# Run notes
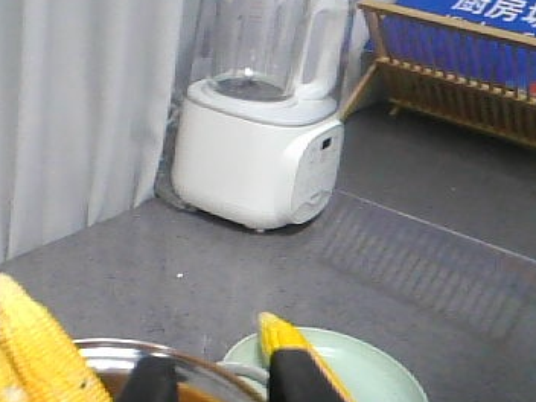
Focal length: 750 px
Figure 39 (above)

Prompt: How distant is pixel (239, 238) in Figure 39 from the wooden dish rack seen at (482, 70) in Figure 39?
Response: 0.629 meters

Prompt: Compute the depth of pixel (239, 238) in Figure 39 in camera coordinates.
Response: 1.032 meters

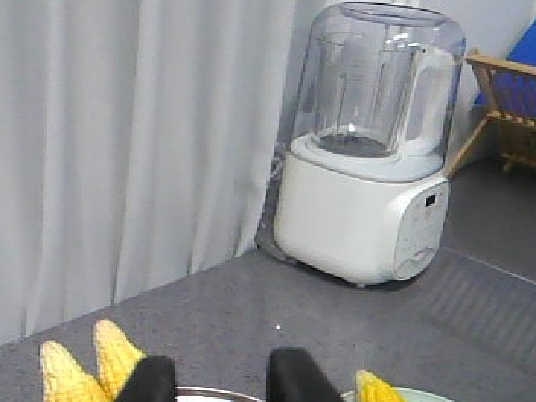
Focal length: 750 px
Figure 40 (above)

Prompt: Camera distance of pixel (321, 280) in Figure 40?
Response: 1.063 meters

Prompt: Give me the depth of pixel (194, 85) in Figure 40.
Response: 0.916 meters

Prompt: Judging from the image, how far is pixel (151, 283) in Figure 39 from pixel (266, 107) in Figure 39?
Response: 0.284 meters

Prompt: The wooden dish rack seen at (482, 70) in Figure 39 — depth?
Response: 1.399 meters

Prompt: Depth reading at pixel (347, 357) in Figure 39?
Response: 0.784 meters

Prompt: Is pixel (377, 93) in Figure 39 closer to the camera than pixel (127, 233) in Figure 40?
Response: No

